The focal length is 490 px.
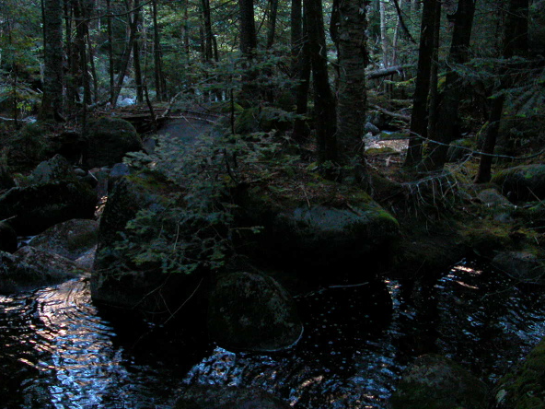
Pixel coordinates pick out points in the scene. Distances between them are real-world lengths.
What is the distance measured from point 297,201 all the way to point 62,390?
4.03 meters

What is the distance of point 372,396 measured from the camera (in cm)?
506

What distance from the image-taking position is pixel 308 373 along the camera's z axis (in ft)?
17.9

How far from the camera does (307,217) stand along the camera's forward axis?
23.3 ft

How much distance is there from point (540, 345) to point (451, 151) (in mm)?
9824

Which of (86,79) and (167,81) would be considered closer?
(86,79)

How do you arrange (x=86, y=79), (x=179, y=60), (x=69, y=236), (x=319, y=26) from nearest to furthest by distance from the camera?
(x=319, y=26)
(x=69, y=236)
(x=86, y=79)
(x=179, y=60)

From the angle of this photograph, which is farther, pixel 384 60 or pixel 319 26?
pixel 384 60

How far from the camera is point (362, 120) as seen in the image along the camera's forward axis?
809 centimetres

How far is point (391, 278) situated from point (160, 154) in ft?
13.8

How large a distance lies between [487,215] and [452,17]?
12.6 feet

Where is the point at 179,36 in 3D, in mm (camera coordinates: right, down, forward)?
(-4920, -8899, 25901)

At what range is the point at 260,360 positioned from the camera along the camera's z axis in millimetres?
5690

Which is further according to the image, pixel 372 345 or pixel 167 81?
pixel 167 81

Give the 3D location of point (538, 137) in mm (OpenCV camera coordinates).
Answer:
(6452, -1623, 12514)

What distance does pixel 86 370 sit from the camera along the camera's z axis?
5429 millimetres

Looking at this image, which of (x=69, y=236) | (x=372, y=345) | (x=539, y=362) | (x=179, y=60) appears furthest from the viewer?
(x=179, y=60)

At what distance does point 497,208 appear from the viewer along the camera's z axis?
9.58 m

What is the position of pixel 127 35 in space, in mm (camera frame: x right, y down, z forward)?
(-7406, -8617, 24744)

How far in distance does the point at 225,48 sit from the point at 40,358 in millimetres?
22745

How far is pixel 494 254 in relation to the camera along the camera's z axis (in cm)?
874

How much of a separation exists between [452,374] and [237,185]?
3.86 m

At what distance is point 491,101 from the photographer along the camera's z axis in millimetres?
12124
